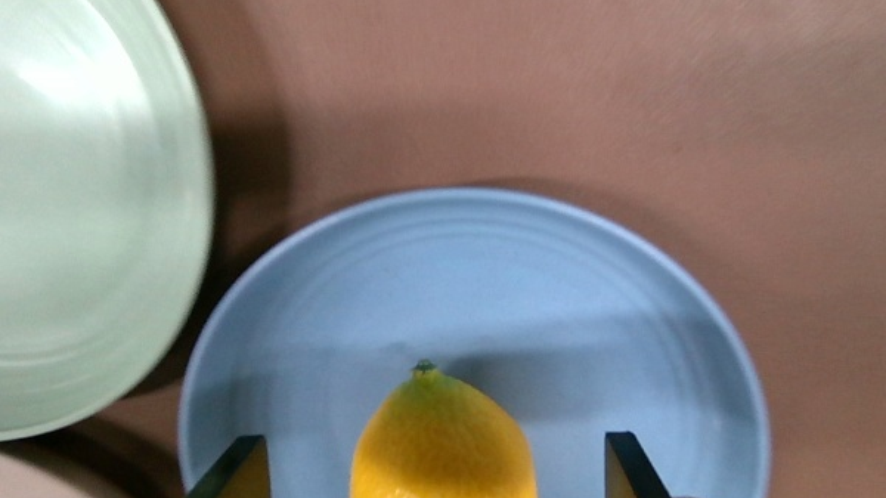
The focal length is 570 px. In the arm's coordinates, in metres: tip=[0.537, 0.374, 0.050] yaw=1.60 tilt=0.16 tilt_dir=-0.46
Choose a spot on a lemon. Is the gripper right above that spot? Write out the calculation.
Lemon: pixel (445, 489)
Where the gripper would land: (440, 429)
Error right in the image ~ 0.003 m
Error up in the image ~ -0.010 m
Image right, in the arm's axes = (cos(yaw), sin(yaw)) = (cos(1.60), sin(1.60)) = (-0.029, 1.000)
Image up, in the arm's axes = (-sin(yaw), cos(yaw)) = (-1.000, -0.029)
Move = error right * image right + error up * image up = 0.003 * (-0.029, 1.000) + (-0.010) * (-1.000, -0.029) = (0.010, 0.003) m
New position = tip + move = (0.537, 0.374) + (0.010, 0.003) = (0.547, 0.377) m
Length of the move = sqrt(0.010**2 + 0.003**2) = 0.010 m
Lined up (within 0.02 m)? 0.010 < 0.02, so yes
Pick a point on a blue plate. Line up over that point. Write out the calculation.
Blue plate: pixel (536, 300)
Where the gripper would land: (440, 429)
Error right in the image ~ 0.029 m
Error up in the image ~ 0.027 m
Image right, in the arm's axes = (cos(yaw), sin(yaw)) = (cos(1.60), sin(1.60)) = (-0.029, 1.000)
Image up, in the arm's axes = (-sin(yaw), cos(yaw)) = (-1.000, -0.029)
Move = error right * image right + error up * image up = 0.029 * (-0.029, 1.000) + 0.027 * (-1.000, -0.029) = (-0.028, 0.028) m
New position = tip + move = (0.537, 0.374) + (-0.028, 0.028) = (0.509, 0.402) m
Length of the move = sqrt((-0.028)**2 + 0.028**2) = 0.040 m
Lined up already (within 0.02 m)? 0.040 >= 0.02, so no
